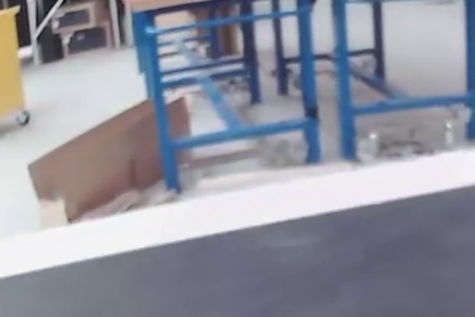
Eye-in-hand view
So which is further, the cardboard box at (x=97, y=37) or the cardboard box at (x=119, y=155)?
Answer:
The cardboard box at (x=97, y=37).
